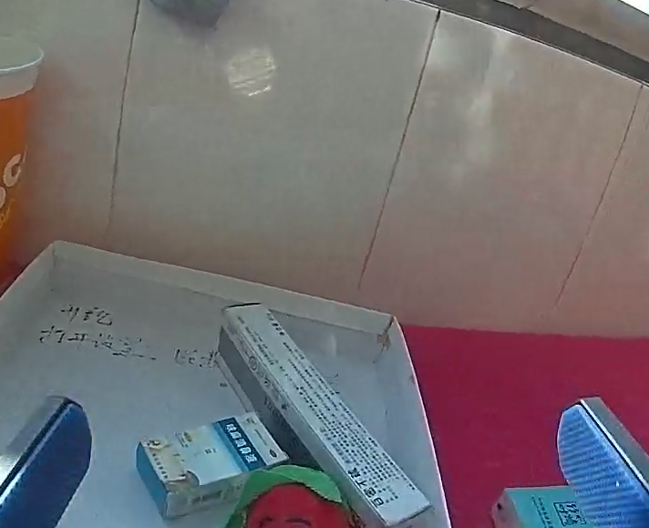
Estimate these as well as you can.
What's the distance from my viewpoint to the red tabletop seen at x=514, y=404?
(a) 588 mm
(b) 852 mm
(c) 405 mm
(c) 405 mm
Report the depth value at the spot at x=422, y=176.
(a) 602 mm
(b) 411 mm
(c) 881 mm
(b) 411 mm
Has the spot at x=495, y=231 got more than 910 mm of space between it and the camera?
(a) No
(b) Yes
(a) No
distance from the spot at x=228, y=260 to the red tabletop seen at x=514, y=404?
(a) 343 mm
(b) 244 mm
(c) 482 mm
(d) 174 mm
(b) 244 mm
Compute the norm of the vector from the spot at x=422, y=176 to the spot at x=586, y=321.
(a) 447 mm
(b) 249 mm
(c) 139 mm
(b) 249 mm
